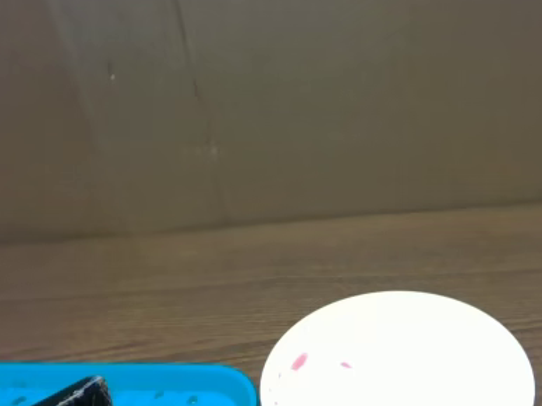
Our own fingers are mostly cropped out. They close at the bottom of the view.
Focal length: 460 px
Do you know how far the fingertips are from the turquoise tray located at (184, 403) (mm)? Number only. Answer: 282
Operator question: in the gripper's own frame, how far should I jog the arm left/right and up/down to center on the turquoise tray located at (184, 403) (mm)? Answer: left: 109; down: 185
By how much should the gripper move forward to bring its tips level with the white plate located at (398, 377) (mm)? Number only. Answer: 186
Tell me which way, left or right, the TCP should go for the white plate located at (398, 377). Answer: right
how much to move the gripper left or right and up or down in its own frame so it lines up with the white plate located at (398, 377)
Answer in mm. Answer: right: 50; down: 160
